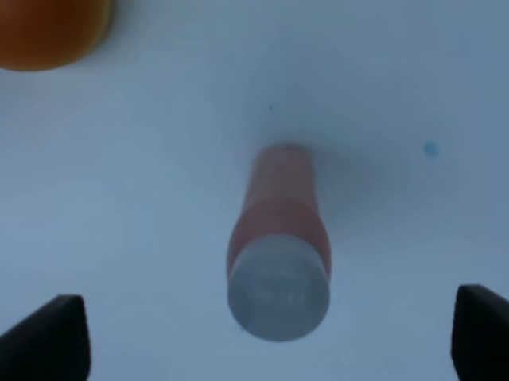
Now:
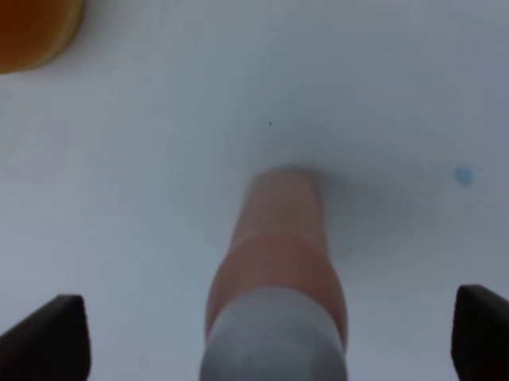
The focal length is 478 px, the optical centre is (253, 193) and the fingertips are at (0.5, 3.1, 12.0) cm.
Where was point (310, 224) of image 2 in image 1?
[303, 189]
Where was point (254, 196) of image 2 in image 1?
[258, 168]
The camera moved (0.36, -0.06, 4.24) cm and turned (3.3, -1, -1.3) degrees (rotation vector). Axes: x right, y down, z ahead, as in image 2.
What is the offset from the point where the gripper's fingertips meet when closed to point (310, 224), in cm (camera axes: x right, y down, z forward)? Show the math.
In image 1: (303, 189)
Lens distortion: small
Corrected for the turn = (303, 189) rotated by (-3.3, 1, 1.3) degrees = (311, 218)
Shift in y = 218 - 224 = -6 px, too small to triangulate
Depth by eye ~ 13.5 cm
Right of the camera = (x - centre x) * depth / focal length = (310 - 253) * 13.5 / 478 = 1.6 cm
Down from the camera = (y - centre y) * depth / focal length = (224 - 193) * 13.5 / 478 = 0.9 cm
Offset = (right, down, depth) - fingertips = (1.6, 0.9, 13.5) - (0.5, 3.1, 12.0) = (1.1, -2.2, 1.5) cm
Would closing now pinch that exact spot? no
